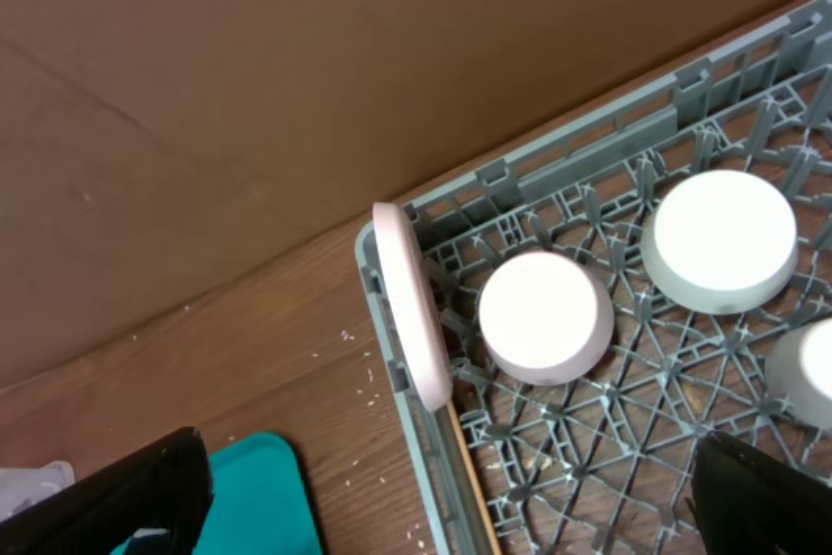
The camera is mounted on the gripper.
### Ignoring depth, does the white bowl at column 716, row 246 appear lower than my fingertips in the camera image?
no

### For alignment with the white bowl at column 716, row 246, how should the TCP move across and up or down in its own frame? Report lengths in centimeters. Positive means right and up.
19.9, -7.1

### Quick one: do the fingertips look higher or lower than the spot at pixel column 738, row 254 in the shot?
lower

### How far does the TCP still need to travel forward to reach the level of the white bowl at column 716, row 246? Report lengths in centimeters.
28.3

